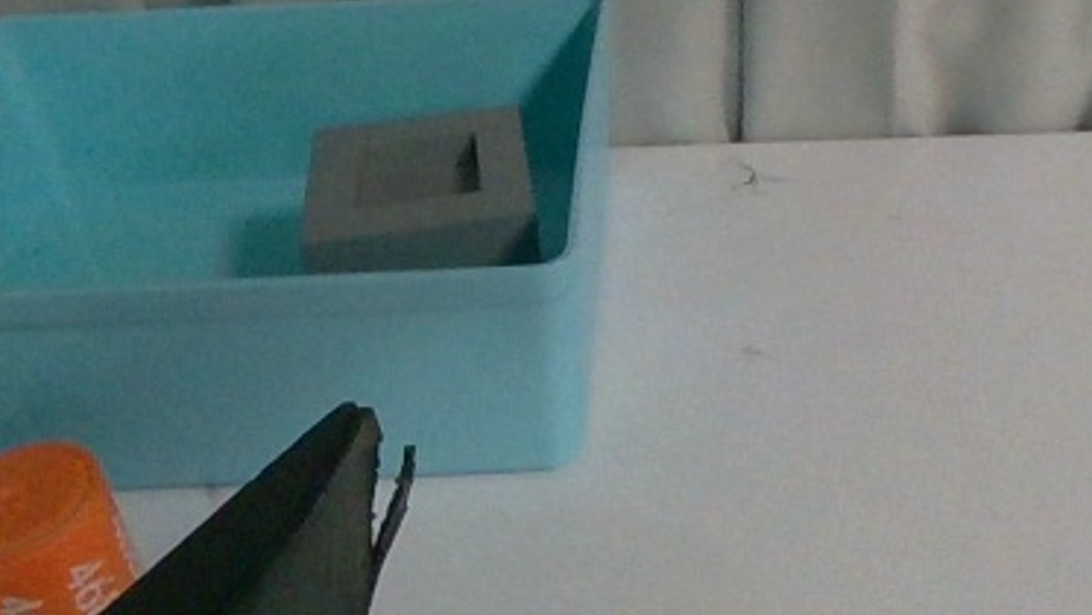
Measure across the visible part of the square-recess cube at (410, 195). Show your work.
True span ≈ 8.9 cm
Endpoints: (304, 207), (531, 182)
Span in the image = sqrt((531 - 304)^2 + (207 - 182)^2) = 228 px
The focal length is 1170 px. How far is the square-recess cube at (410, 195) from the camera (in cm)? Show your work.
Distance = focal length * true span / span in the image = 1170 * 8.9 / 228 = 45.7 cm
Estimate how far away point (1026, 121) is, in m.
0.66
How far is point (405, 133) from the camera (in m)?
0.51
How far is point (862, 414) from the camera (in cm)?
47.6
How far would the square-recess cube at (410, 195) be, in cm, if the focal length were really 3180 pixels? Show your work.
Distance = focal length * true span / span in the image = 3180 * 8.9 / 228 = 124.1 cm
